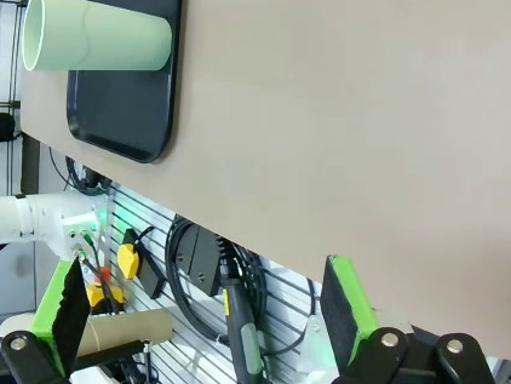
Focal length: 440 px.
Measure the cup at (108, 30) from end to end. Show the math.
Real size ≈ 17.3 cm
Edges: (23, 30), (171, 30)
Size in the image = 171 - 23 = 148 px
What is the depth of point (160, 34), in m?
0.493
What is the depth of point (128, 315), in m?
0.766
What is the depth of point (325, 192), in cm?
33.5
